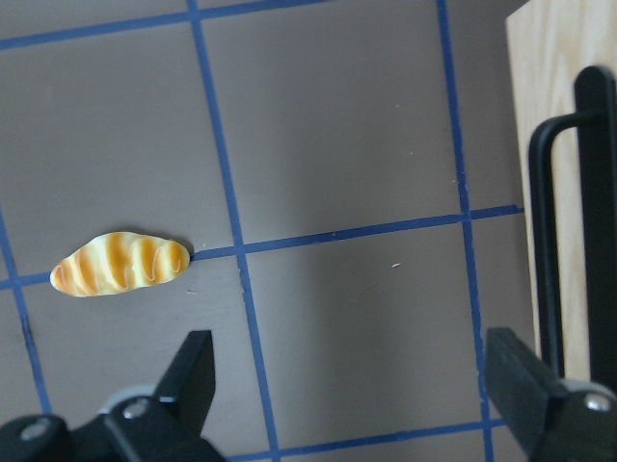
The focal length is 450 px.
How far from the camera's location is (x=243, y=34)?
1.449ft

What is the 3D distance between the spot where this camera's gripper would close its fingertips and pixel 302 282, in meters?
0.321

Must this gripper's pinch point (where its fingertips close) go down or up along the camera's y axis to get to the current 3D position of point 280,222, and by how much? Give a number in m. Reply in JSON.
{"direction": "up", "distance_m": 0.046}

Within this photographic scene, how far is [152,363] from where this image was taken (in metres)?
0.488

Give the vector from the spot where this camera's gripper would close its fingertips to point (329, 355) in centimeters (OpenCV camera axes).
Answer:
(0.2, 9.9, 33.2)

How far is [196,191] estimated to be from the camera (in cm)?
46.2

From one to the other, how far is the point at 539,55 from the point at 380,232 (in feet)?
0.701

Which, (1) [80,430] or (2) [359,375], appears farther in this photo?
(2) [359,375]

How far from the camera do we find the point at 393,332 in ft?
1.604

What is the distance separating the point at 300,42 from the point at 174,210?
211mm

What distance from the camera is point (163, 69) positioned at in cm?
44.4

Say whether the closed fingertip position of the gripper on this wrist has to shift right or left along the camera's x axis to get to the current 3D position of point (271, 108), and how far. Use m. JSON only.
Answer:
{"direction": "left", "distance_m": 0.057}

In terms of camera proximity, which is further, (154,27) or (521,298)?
(521,298)

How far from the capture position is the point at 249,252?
1.549 ft

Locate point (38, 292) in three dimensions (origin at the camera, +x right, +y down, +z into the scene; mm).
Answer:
(-293, 66, 473)

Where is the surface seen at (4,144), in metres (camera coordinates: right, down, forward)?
(-0.313, -0.085, 0.450)

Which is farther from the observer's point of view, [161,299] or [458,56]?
[161,299]

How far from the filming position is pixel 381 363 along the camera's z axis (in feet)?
1.620

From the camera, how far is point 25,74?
44.2 centimetres

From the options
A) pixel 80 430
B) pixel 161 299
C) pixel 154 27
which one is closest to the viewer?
pixel 80 430

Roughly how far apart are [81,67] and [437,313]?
0.441m

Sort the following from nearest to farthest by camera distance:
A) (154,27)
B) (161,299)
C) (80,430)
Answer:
(80,430) → (154,27) → (161,299)

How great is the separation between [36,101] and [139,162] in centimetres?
11.6

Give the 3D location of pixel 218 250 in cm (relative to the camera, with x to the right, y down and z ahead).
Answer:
(-10.2, 2.2, 47.1)

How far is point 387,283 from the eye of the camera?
48.1cm

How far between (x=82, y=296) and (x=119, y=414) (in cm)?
40.3

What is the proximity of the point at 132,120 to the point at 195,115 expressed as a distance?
0.206 feet
